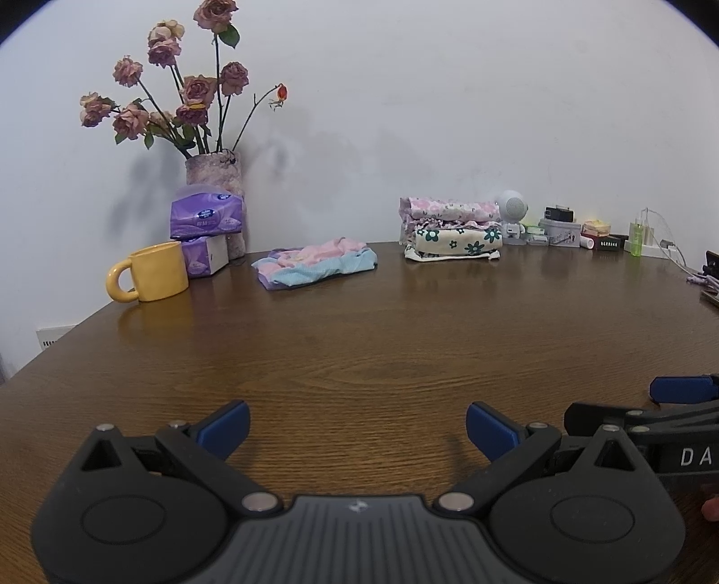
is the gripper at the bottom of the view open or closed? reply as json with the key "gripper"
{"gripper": "open"}
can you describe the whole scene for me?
a gripper with blue pads is facing a brown tabletop set against a plain white wall. on the left there's a yellow mug, purple packs and a vase of dusky pink flowers, with a crumpled pink and blue cloth nearby. further right there's a pile of folded patterned fabric and a cluster of small items, and part of another black gripper shows at the right edge.
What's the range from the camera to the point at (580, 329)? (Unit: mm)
287 millimeters
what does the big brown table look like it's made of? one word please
wood
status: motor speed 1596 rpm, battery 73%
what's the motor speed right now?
the motor speed is 1596 rpm.
